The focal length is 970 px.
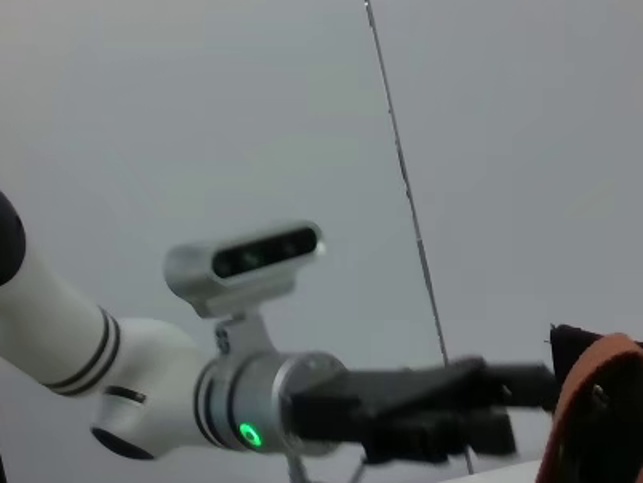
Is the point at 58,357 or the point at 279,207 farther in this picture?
the point at 279,207

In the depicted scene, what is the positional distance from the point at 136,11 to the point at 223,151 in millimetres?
137

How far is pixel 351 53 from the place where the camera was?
2.678 feet

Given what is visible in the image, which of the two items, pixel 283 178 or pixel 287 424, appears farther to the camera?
pixel 283 178

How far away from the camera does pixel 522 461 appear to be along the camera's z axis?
86.8 cm

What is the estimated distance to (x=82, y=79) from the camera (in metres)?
0.814

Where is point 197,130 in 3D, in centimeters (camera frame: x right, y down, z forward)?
(-10.6, -9.5, 82.1)

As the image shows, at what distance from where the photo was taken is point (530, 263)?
83.8 cm

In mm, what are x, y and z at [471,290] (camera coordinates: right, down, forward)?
(129, 42, 840)

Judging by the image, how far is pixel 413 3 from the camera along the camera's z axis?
0.814 metres

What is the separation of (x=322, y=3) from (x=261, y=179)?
0.519ft

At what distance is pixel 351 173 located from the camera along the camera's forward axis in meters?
0.827

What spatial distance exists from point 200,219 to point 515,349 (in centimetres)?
29.4

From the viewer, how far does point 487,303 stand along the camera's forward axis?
2.760 ft

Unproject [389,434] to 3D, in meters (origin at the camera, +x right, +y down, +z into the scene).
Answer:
(0.035, 0.100, 0.511)

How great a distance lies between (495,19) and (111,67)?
1.076 feet

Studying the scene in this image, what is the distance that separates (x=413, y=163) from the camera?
82.8 centimetres

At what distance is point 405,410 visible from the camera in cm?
51.1

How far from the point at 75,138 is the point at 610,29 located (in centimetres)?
46.2

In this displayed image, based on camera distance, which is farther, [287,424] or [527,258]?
[527,258]

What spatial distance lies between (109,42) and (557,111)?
38.5cm
